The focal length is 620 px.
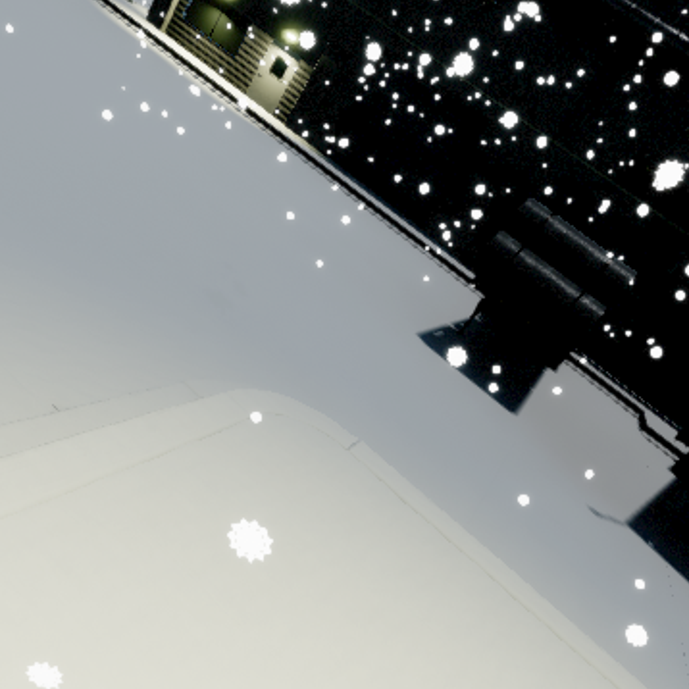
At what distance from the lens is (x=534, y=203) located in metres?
11.4

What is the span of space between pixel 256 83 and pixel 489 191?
1061cm

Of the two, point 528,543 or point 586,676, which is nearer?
point 586,676

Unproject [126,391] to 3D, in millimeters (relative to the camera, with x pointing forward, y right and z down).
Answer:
(5008, -1773, 407)

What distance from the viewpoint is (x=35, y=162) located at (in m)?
8.00

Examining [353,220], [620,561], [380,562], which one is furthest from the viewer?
[353,220]

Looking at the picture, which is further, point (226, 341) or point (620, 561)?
point (620, 561)

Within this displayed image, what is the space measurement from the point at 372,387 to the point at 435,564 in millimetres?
3515

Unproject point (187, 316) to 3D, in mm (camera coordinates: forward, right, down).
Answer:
(6827, -1715, -271)

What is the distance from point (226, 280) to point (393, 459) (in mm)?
3439

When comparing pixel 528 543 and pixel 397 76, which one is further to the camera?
pixel 397 76

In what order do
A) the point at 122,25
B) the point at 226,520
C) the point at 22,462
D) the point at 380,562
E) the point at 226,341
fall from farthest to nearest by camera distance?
the point at 122,25 → the point at 226,341 → the point at 380,562 → the point at 226,520 → the point at 22,462

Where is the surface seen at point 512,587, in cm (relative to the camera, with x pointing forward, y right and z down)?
(529, 150, 218)

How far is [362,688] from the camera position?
11.3 ft

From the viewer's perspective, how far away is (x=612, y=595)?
7.12m

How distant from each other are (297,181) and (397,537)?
47.9 feet

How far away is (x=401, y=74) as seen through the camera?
939 inches

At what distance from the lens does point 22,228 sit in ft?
20.9

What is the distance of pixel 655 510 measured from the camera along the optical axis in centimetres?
1132

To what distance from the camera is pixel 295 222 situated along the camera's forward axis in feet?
45.0

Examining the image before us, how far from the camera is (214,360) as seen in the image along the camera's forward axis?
6.34m

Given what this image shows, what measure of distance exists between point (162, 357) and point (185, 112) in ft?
42.1

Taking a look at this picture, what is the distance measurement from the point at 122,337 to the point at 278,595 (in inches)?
120
